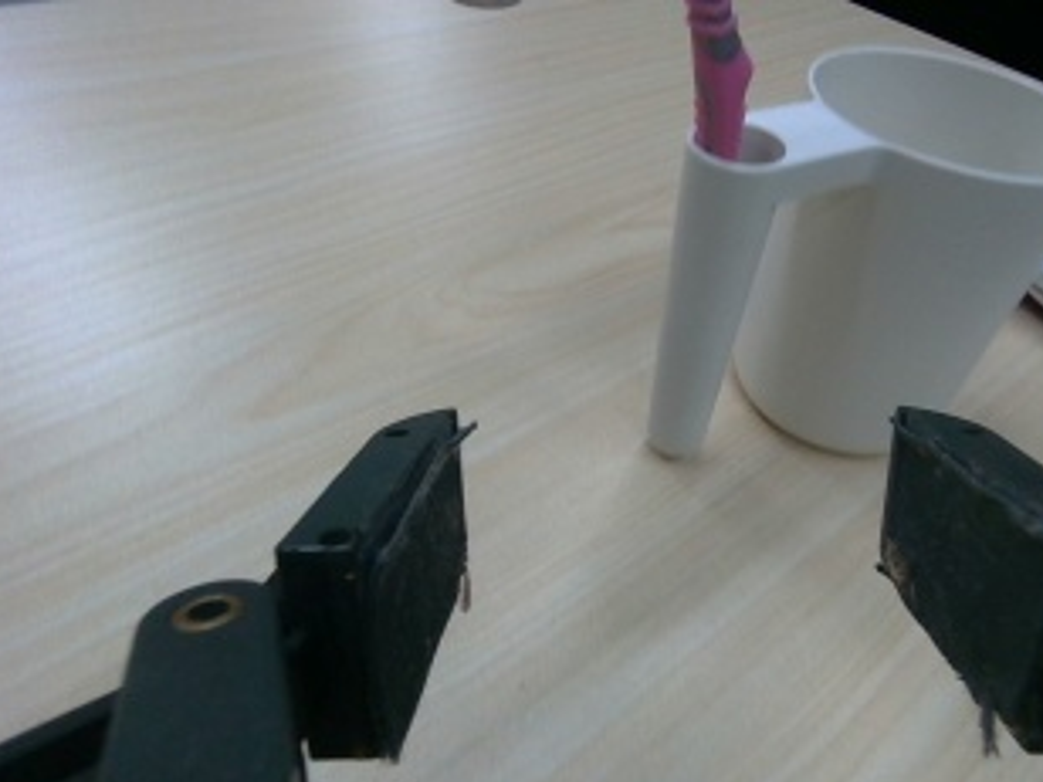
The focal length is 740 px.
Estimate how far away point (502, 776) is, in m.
0.16
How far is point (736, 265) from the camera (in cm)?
16.7
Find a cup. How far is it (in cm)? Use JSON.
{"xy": [919, 255], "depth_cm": 17.5}
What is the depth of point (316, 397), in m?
0.22
